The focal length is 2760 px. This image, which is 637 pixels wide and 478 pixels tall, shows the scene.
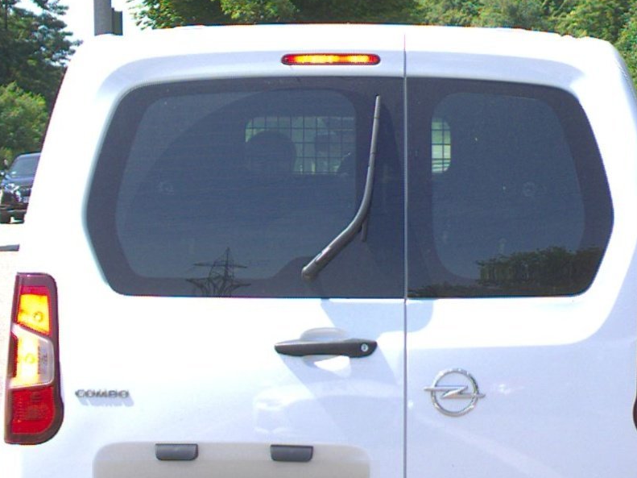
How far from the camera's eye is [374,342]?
6608mm

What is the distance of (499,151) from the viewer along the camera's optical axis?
22.1ft

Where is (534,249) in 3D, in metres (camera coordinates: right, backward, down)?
(0.53, -6.71, 0.03)

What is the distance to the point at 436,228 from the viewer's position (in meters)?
6.62

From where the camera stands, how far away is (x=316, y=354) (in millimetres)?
6601

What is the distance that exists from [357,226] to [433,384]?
67.8 inches

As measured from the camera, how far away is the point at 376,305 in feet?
21.8

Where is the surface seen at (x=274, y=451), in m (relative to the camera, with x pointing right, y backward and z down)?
(-0.11, -6.62, 0.50)

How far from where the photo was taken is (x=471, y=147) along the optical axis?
669 cm

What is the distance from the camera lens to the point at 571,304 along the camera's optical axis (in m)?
6.59

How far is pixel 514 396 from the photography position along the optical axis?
21.7 feet

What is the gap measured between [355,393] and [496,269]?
46 cm

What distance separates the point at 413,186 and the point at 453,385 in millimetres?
484

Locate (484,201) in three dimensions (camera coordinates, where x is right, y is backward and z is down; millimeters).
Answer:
(414, -6883, -91)

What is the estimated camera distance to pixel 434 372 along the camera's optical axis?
21.7ft

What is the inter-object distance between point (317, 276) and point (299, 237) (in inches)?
4.3
